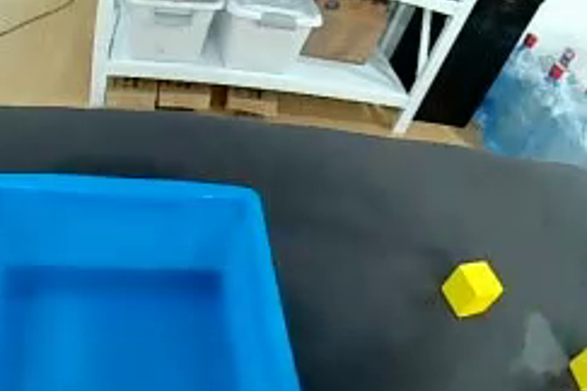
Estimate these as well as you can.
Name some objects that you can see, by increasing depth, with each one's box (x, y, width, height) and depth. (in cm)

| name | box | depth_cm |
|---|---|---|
| yellow cube | [442, 261, 60, 58] | 37.9 |
| cardboard box | [106, 80, 51, 31] | 145.1 |
| cardboard box | [157, 82, 56, 29] | 150.1 |
| white storage shelf | [109, 39, 299, 70] | 177.2 |

